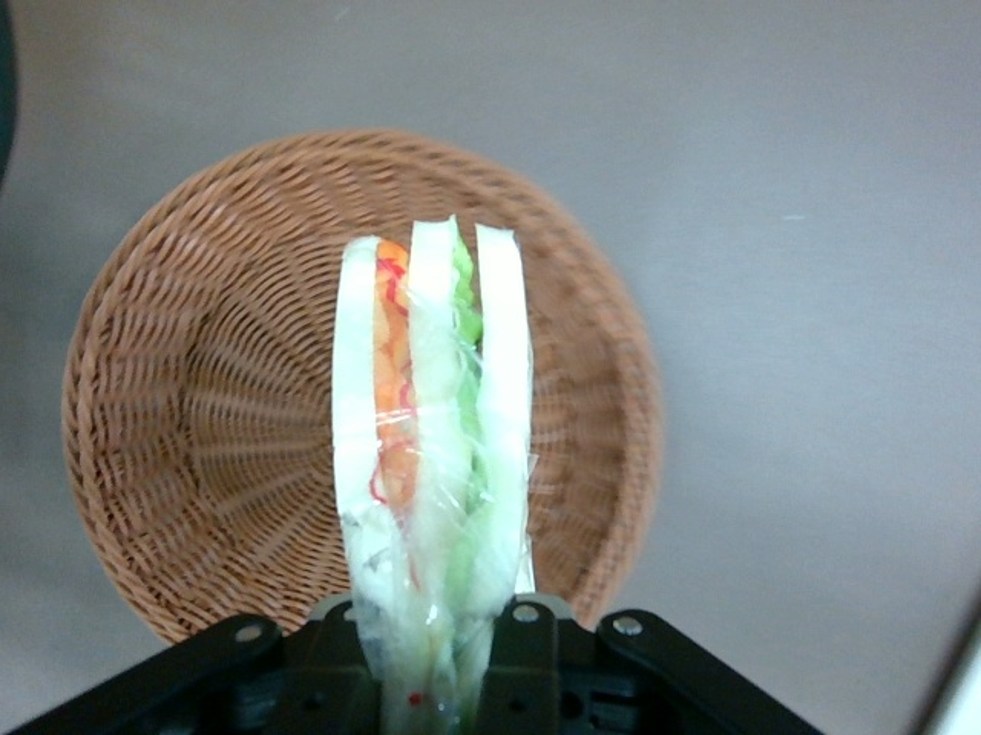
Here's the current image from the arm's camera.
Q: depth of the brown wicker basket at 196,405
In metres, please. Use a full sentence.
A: By my estimate, the brown wicker basket at 196,405 is 0.329 m from the camera.
